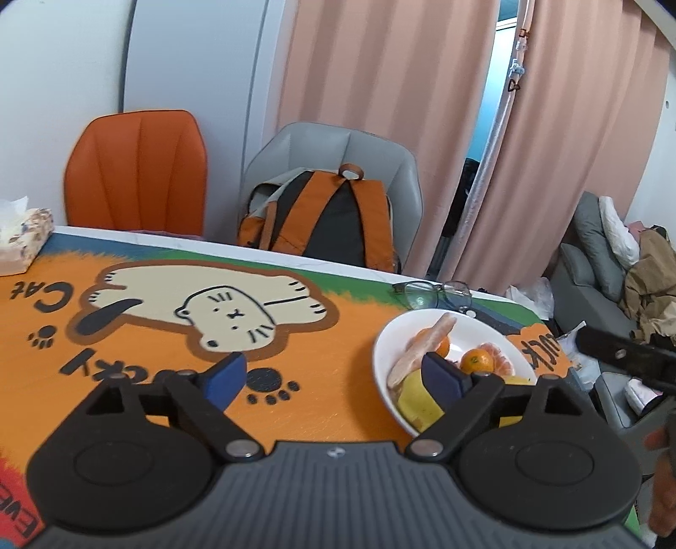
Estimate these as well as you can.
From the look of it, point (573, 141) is 1.3 m from the camera.
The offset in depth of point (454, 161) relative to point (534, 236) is -0.2 m.
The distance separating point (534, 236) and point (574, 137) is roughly 0.7 m.
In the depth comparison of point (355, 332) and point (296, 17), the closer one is point (355, 332).
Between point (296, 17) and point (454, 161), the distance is 1.0 m.
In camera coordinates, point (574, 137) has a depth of 1.2 m.
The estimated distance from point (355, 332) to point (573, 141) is 1.8 m.
